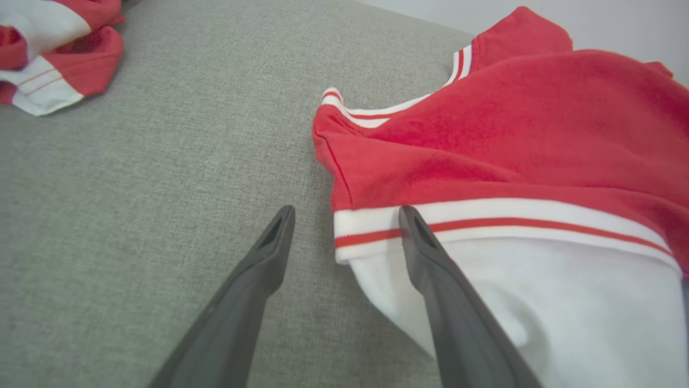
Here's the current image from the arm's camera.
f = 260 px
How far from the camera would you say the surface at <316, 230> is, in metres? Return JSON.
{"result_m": 0.116}

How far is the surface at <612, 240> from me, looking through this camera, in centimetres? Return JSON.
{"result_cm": 10.5}

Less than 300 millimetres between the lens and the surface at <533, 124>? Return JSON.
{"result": true}

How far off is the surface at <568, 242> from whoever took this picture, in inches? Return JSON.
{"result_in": 4.2}

